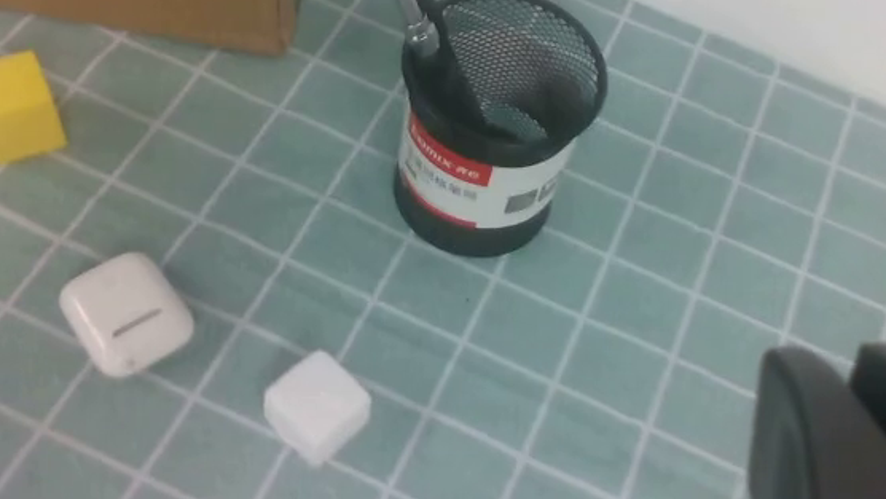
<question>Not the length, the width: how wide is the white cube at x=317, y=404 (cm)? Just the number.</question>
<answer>4.4</answer>
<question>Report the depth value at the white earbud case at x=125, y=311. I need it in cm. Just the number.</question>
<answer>44.8</answer>
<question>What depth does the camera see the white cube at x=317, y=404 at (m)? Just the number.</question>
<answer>0.446</answer>
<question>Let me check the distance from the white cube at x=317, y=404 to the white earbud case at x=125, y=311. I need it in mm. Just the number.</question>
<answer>99</answer>
